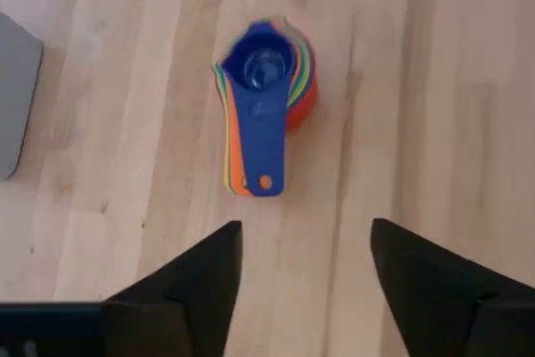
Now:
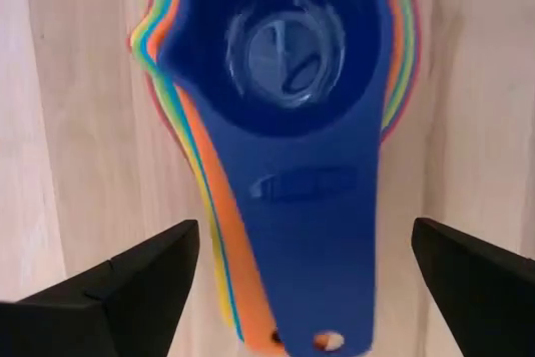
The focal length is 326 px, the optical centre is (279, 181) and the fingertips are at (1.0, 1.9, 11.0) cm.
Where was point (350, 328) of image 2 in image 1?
[275, 176]
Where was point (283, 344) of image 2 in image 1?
[247, 186]
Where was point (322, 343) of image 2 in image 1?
[263, 183]
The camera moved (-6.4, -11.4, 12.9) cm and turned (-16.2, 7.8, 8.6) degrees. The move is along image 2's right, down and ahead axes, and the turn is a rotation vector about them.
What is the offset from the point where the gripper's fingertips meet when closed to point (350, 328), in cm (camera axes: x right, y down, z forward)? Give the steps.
In image 1: (275, 176)
Lens distortion: small
Corrected for the turn = (275, 176) rotated by (16.2, -7.8, -8.6) degrees = (221, 85)
Parallax in y = 85 − 328 = -243 px
Pixels from centre = 85 − 181 = -96 px
Depth = (focal length × move down − pixels from centre × move ahead) ÷ parallax = (326 × (-11.4) − (-96) × 12.9) ÷ (-243) = (-3716.4 − (-1238.4)) ÷ (-243) = -2478 ÷ (-243) = 10.2 cm
Right of the camera = (x − centre x) × depth ÷ focal length = (350 − 279) × 10.2 ÷ 326 = 2.2 cm
Down from the camera = (y − centre y) × depth ÷ focal length = (328 − 181) × 10.2 ÷ 326 = 4.6 cm
From the fingertips = (right, down, depth) − fingertips = (2.2, 4.6, 10.2) − (1.0, 1.9, 11.0) = (1.2, 2.7, -0.8) cm
Is that point where the fingertips would close? no
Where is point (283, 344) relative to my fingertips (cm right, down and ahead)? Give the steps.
In image 1: (247, 186)
Lens distortion: small
Corrected for the turn = (247, 186) rotated by (16.2, -7.8, -8.6) degrees = (193, 100)
Parallax in y = 100 − 344 = -244 px
Pixels from centre = 100 − 181 = -81 px
Depth = (focal length × move down − pixels from centre × move ahead) ÷ parallax = (326 × (-11.4) − (-81) × 12.9) ÷ (-244) = (-3716.4 − (-1044.9)) ÷ (-244) = -2671.5 ÷ (-244) = 10.9 cm
Right of the camera = (x − centre x) × depth ÷ focal length = (283 − 279) × 10.9 ÷ 326 = 0.1 cm
Down from the camera = (y − centre y) × depth ÷ focal length = (344 − 181) × 10.9 ÷ 326 = 5.5 cm
From the fingertips = (right, down, depth) − fingertips = (0.1, 5.5, 10.9) − (1.0, 1.9, 11.0) = (-0.9, 3.6, -0.1) cm
Is that point where the fingertips would close? no
